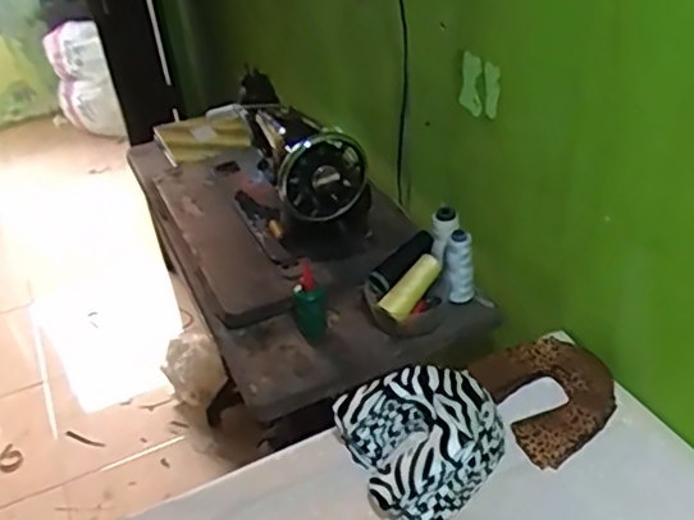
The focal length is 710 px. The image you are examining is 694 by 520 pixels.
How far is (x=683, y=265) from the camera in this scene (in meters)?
0.745

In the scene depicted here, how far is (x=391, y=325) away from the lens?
1.023 m

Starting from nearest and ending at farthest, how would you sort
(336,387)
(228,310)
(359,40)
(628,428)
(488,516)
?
(488,516)
(628,428)
(336,387)
(228,310)
(359,40)

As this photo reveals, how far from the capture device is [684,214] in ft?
2.377

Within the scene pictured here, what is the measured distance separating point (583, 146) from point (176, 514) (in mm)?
624

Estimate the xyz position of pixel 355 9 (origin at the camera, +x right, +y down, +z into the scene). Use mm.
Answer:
(14, -429, 1223)

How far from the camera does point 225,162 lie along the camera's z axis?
1.406 meters

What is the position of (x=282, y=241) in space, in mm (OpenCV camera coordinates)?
(-113, -32, 1247)

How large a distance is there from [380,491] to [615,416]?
31.2cm

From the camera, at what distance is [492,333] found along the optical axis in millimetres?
1045

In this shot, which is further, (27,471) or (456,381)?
(27,471)

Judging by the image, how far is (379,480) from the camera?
2.577 ft

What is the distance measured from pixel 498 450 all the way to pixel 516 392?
0.308 ft

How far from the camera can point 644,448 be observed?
831 mm

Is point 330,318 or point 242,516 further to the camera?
point 330,318

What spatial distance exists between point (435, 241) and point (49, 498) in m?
1.227

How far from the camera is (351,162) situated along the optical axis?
106.2cm

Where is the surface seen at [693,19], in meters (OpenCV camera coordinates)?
(0.311, -0.216, 0.642)

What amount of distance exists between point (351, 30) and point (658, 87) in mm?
686

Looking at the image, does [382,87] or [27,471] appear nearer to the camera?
[382,87]

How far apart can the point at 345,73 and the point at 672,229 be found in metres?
0.778

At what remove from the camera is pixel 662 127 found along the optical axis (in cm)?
70.6

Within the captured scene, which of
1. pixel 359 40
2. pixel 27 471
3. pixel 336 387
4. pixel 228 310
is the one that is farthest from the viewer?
pixel 27 471
